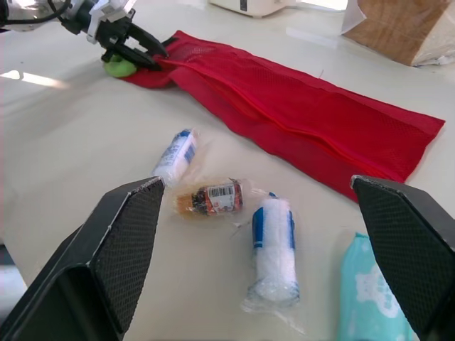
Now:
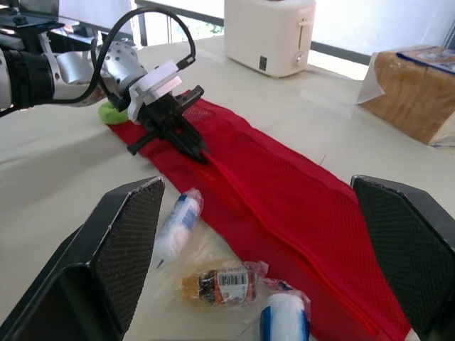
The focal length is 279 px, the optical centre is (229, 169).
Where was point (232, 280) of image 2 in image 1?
[220, 192]
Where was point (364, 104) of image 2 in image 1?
[348, 34]
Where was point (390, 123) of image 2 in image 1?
[374, 49]
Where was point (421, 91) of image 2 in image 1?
[402, 10]
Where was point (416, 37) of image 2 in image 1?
out of view
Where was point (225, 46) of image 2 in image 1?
out of view
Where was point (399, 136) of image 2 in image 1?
[382, 61]
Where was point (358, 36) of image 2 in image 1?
out of view
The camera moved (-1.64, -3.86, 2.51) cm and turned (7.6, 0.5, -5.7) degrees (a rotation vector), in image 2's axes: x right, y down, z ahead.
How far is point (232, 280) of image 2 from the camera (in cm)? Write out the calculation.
Same point in image 1: (220, 192)
Lens distortion: small
Without the rotation = (220, 192) rotated by (-7.6, -0.5, 5.7) degrees = (213, 229)
Disparity in y = 229 - 280 = -51 px
Pixels from centre = 229 - 169 = 60 px
Depth = (focal length · move down - pixels from centre · move ahead) / disparity = (279 · (-3.86) - 60 · 2.51) / (-51) = (-1076.94 - 150.6) / (-51) = -1227.54 / (-51) = 24.1 cm
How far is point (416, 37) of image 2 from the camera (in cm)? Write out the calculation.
Same point in image 1: out of view, so can't triangulate
Depth by eye ≈ 68.8 cm
